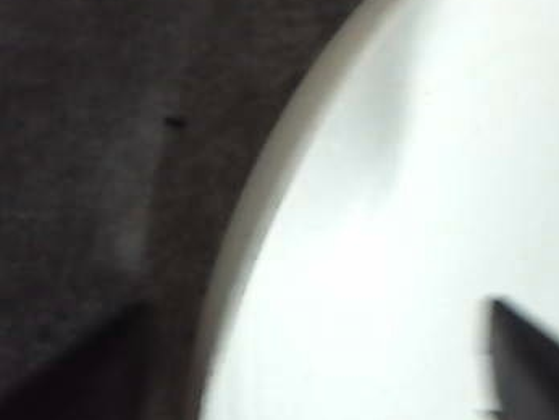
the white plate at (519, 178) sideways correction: right 4.7 cm
